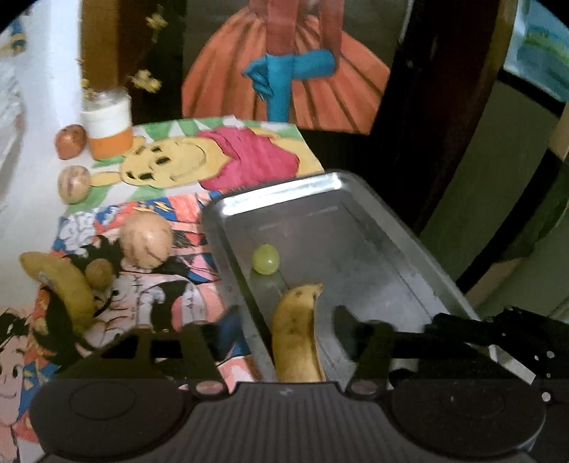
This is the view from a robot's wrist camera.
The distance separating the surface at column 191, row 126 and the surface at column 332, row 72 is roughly 45.1 centimetres.
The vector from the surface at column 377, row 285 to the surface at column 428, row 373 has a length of 19.1 centimetres.
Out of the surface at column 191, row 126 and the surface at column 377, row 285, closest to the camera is the surface at column 377, row 285.
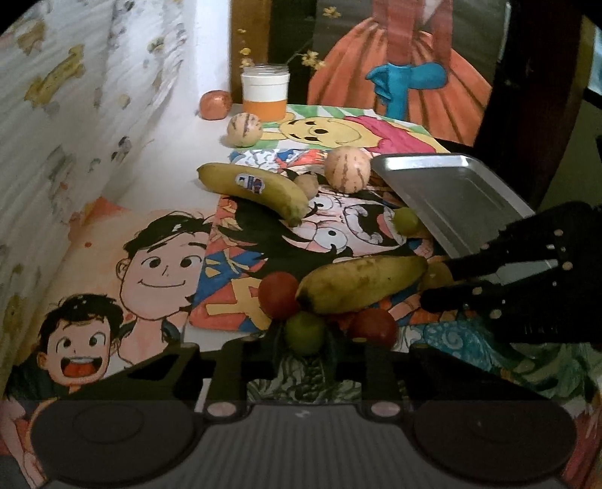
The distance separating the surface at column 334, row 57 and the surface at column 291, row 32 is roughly 13.8 centimetres.
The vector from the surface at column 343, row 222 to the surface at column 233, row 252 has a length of 10.7 centimetres.
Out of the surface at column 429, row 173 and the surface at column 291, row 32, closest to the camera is the surface at column 429, row 173.
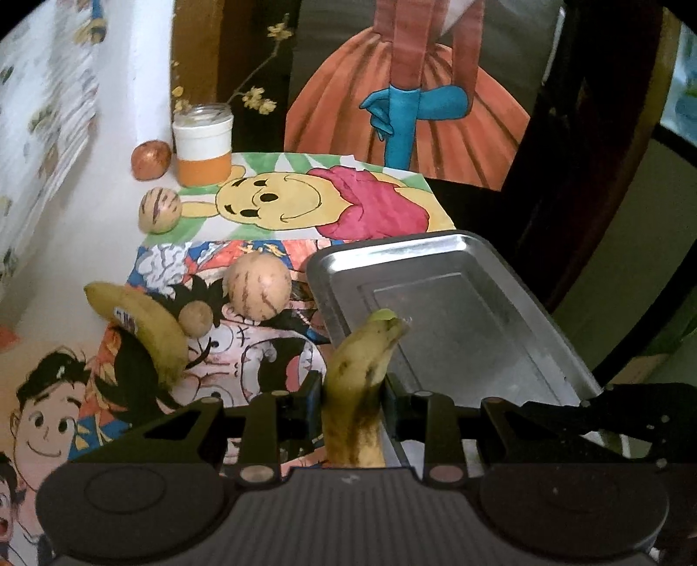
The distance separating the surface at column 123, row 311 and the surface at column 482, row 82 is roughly 80.4 centimetres.
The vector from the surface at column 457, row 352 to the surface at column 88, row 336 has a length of 31.1 centimetres.
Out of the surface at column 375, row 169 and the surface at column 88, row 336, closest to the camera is the surface at column 88, row 336.
